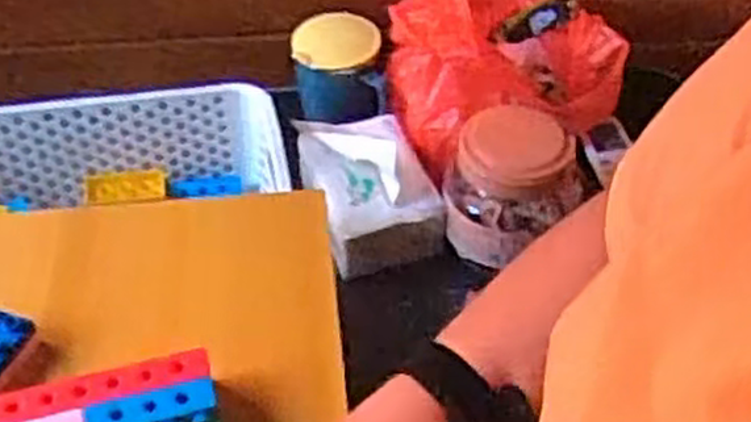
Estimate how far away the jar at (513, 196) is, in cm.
83.1
